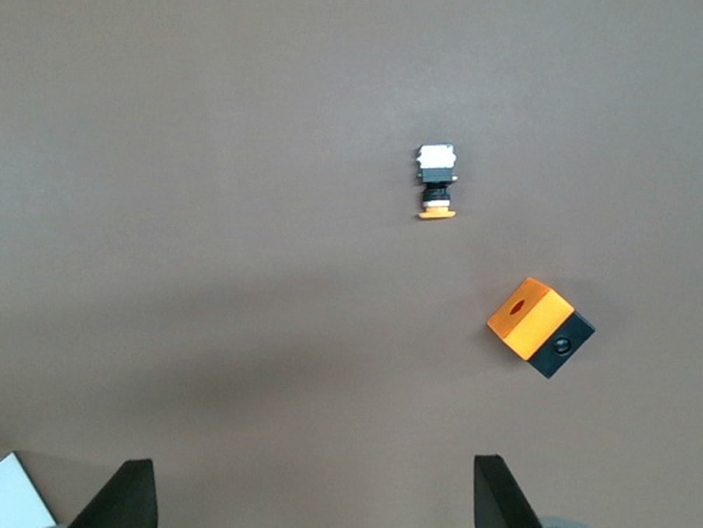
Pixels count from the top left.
[request] Tell me the distance from the viewpoint to the point at [242, 142]. I need it in centimeters. Just the number.
[reply] 58.7
[request] depth from camera for the point at [175, 521]
I need it in centimeters. Just the number.
[reply] 65.5
[request] If I'm looking through this camera, how far away is the point at [499, 13]? I need it in centimeters. Just the number.
[reply] 56.4
[request] What's the distance from my viewpoint to the point at [576, 376]? I need it in centimeters. Just the number.
[reply] 62.0
[request] Let me know the depth of the point at [657, 478]. I need it in centimeters. Just the number.
[reply] 63.8
[request] Depth reading at the point at [255, 240]? I need it in centimeters. Just the number.
[reply] 60.2
